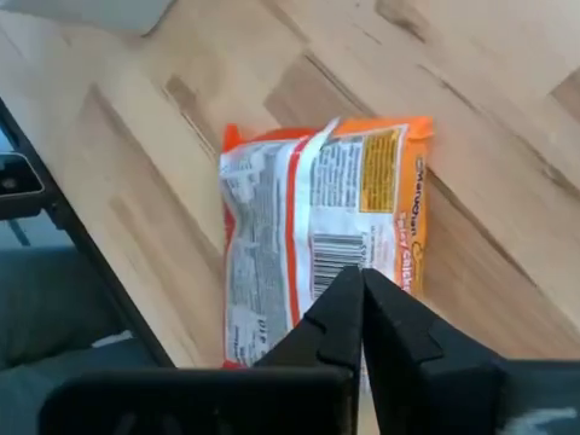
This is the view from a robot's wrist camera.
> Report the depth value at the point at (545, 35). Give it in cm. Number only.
15.0
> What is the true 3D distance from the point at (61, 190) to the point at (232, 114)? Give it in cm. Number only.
18.2
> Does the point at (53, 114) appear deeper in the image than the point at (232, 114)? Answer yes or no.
Yes
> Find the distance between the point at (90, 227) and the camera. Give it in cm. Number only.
31.7
